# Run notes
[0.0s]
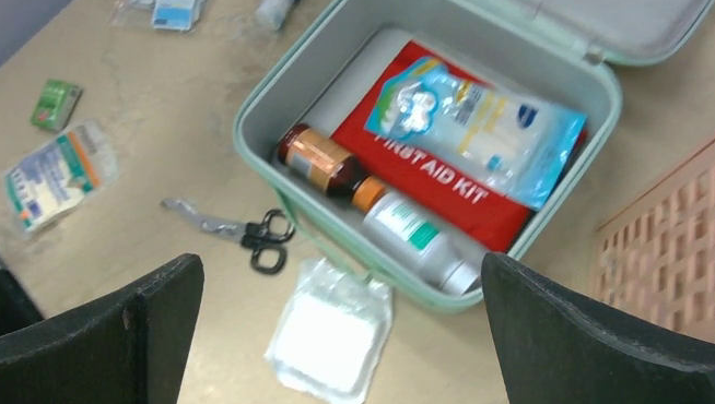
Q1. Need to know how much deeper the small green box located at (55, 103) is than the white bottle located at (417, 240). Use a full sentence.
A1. The small green box located at (55, 103) is more remote from the camera than the white bottle located at (417, 240) by 14.5 centimeters.

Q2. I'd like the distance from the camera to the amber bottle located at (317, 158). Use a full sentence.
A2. The estimated depth of the amber bottle located at (317, 158) from the camera is 41.3 centimeters.

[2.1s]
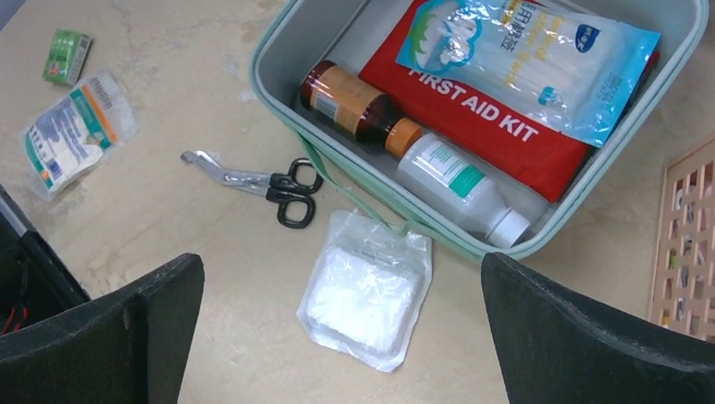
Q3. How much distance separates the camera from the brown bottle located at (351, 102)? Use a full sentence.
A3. Seen from the camera, the brown bottle located at (351, 102) lies at a depth of 37.1 centimeters.

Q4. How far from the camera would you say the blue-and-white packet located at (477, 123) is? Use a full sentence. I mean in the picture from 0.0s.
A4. The distance from the camera to the blue-and-white packet located at (477, 123) is 41.5 centimeters.

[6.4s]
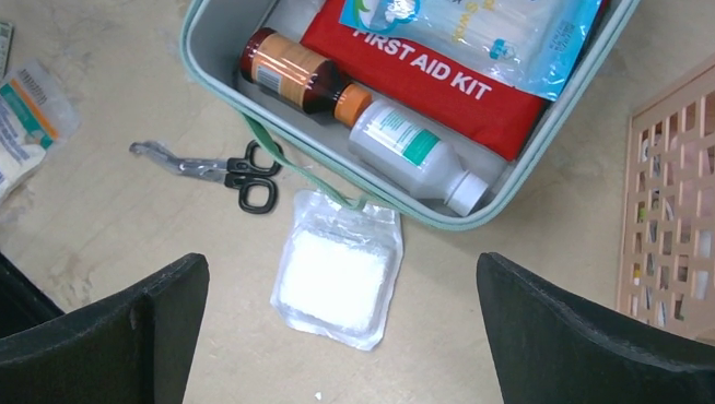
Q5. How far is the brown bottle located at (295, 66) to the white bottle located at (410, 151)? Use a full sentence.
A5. Measured point to point, the brown bottle located at (295, 66) and the white bottle located at (410, 151) are 10.6 centimeters apart.

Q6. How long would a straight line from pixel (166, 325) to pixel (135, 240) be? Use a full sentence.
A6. The 3D distance between pixel (166, 325) and pixel (135, 240) comes to 34.3 centimeters.

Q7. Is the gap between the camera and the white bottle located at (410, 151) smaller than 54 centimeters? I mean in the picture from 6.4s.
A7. yes

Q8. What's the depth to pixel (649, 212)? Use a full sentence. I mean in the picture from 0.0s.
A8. The depth of pixel (649, 212) is 30.4 centimeters.

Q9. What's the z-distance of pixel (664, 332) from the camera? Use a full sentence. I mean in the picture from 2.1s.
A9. Relative to the camera, pixel (664, 332) sits at a depth of 8.6 centimeters.

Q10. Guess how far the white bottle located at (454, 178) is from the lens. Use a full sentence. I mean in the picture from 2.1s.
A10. The white bottle located at (454, 178) appears at a camera distance of 34.0 centimeters.

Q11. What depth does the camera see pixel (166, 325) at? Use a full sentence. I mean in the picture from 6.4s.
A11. Along the camera's viewing axis, pixel (166, 325) is 11.3 centimeters out.

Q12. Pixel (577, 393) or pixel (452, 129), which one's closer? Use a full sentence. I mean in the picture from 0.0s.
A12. When pixel (452, 129) and pixel (577, 393) are compared by distance to the camera, the closer is pixel (577, 393).

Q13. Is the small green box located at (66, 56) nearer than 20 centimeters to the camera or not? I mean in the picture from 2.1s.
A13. no

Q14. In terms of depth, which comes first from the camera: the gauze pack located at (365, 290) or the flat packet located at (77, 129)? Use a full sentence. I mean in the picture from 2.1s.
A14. The gauze pack located at (365, 290) and the flat packet located at (77, 129) differ in depth, and the closer of them is the gauze pack.

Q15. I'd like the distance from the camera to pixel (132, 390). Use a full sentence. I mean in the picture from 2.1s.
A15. In camera coordinates, pixel (132, 390) has a depth of 9.9 centimeters.

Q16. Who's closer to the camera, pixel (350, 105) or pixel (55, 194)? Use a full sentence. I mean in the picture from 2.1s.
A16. Of pixel (350, 105) and pixel (55, 194), the one in front from the camera's view is pixel (350, 105).

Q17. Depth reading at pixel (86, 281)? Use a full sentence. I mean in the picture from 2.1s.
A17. The camera sees pixel (86, 281) at a depth of 45.4 centimeters.

